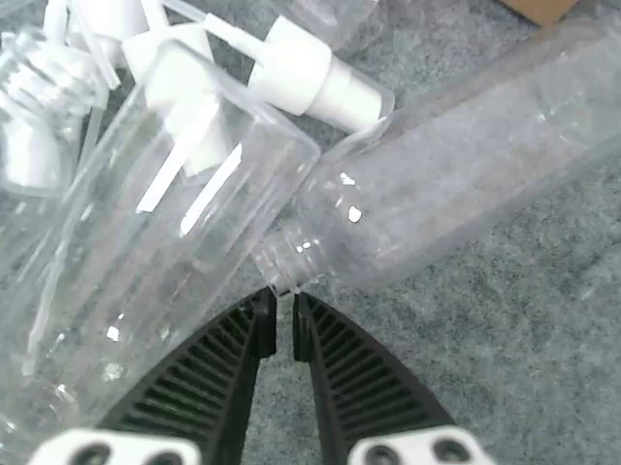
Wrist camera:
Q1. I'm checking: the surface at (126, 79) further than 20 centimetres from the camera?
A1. no

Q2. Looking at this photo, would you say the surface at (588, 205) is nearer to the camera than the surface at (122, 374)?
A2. no

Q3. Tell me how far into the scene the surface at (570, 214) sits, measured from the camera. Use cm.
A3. 15.9

